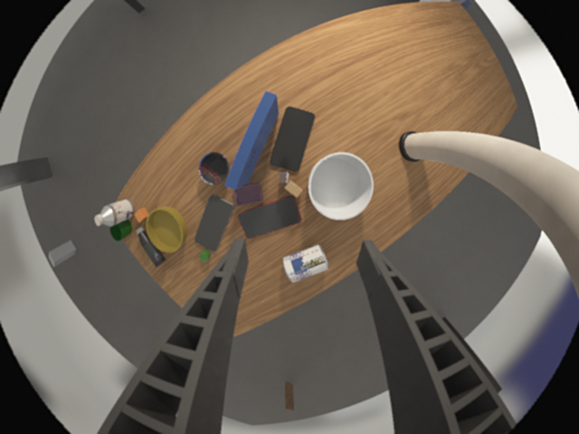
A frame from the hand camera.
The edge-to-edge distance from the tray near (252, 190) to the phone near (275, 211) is 0.9 centimeters.
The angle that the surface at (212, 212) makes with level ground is 0°.
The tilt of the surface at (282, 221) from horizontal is 0°.
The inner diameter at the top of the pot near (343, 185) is 14.6 centimeters.
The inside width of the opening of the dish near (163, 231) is 12.9 centimeters.
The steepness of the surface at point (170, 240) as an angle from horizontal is 1°.
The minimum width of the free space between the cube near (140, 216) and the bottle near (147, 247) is 1.6 centimeters.
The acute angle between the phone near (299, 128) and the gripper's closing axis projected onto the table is 75°.
